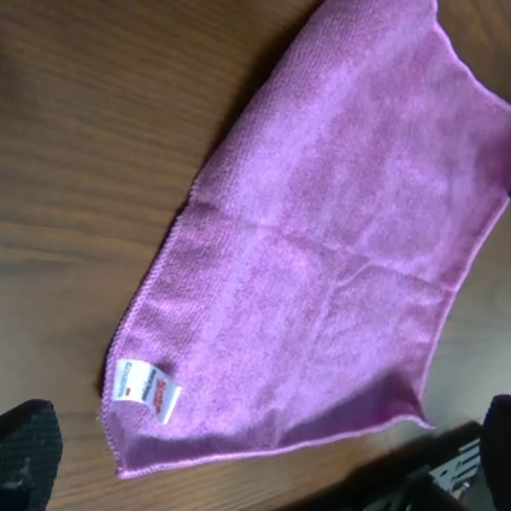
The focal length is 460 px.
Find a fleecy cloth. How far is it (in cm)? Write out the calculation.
Location: (294, 298)
Edges: (232, 457), (443, 35)
Span in pixels = sqrt((443 - 232)^2 + (457 - 35)^2) = 472 px
Physical span: about 29.6 cm
Depth = focal length * physical span / span in pixels = 460 * 29.6 / 472 = 28.8 cm
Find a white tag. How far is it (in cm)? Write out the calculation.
Location: (142, 385)
Edges: (138, 401), (154, 366)
Span in pixels = sqrt((154 - 138)^2 + (401 - 366)^2) = 38 px
Physical span: about 2.0 cm
Depth = focal length * physical span / span in pixels = 460 * 2.0 / 38 = 24.2 cm
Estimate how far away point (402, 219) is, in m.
0.33
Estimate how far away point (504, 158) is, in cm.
39.7
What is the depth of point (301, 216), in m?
0.26
